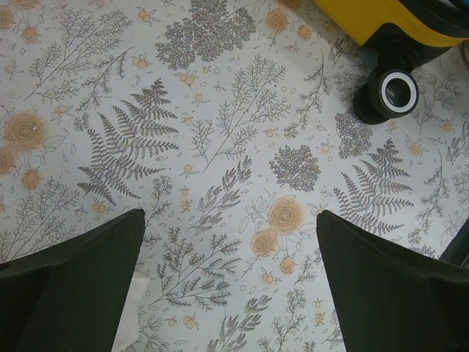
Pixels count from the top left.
Is the separation between the black wheel at 388,94 and the tool tip below 40 cm? Yes.
